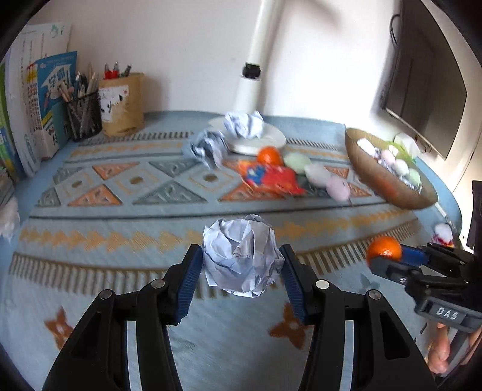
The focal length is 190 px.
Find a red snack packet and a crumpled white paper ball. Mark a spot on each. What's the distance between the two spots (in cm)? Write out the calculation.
Red snack packet: pixel (271, 177), depth ≈ 22.1 cm
Crumpled white paper ball: pixel (242, 256), depth ≈ 8.9 cm
Difference in the image plane ≈ 6.7 cm
Depth difference = 22.1 − 8.9 = 13.2 cm
Straight-line distance = √(difference in the image plane² + depth difference²) = √(6.7² + 13.2²) = 14.8 cm
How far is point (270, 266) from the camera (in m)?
0.092
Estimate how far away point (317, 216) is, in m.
0.216
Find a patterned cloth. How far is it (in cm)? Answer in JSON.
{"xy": [120, 186], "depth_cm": 19.6}
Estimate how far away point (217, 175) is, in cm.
24.2
